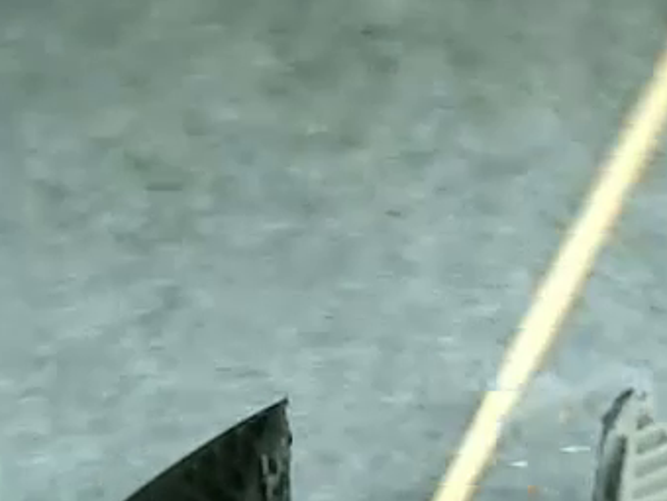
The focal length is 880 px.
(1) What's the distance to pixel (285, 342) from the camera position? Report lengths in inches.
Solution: Close to 6.8 inches.
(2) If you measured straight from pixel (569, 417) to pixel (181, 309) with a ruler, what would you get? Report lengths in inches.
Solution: About 3.1 inches apart.
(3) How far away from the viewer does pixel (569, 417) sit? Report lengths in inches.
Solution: Roughly 6.6 inches from the viewpoint.
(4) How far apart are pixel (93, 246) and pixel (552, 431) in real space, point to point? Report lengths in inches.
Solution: ~3.8 inches
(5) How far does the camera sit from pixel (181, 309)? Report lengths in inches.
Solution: Close to 6.9 inches.
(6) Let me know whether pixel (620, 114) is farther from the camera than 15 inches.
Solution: no
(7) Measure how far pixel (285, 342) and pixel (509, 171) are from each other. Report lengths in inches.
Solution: Just about 2.1 inches.
